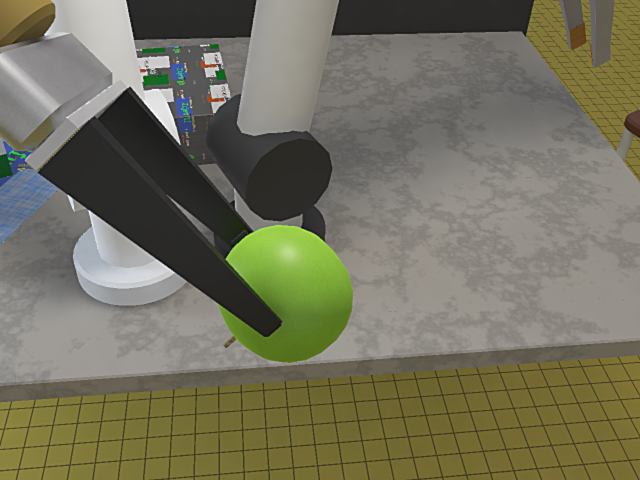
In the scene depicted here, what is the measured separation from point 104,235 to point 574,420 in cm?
122.3

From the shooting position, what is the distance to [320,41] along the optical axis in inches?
26.69

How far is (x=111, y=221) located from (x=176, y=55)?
33.82 inches

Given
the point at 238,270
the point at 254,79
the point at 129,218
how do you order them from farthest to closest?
the point at 254,79 > the point at 238,270 > the point at 129,218

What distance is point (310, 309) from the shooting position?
1.009ft

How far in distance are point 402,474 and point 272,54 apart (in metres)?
1.052

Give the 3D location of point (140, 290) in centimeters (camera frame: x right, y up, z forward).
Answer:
(-19.6, -5.5, 76.1)

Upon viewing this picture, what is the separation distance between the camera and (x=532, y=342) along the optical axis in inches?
29.68

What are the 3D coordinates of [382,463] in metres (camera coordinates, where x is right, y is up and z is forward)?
(0.132, -0.473, 1.476)

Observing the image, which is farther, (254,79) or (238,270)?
(254,79)

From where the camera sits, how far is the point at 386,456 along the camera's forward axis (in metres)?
1.489

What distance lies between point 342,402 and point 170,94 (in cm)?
87.9

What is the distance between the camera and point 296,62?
0.679 m

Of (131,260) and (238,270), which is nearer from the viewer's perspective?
(238,270)

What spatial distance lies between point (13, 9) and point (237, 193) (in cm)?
52.4

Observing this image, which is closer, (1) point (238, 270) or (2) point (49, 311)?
(1) point (238, 270)

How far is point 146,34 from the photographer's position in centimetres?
129.2

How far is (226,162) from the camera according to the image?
29.68 inches

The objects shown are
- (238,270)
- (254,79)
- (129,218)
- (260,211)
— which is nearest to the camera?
(129,218)

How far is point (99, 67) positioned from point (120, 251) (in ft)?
1.493

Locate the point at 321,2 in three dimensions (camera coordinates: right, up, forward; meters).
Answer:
(0.001, 0.222, 0.651)

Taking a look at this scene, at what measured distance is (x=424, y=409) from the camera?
1.584m

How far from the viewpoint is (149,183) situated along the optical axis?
271mm
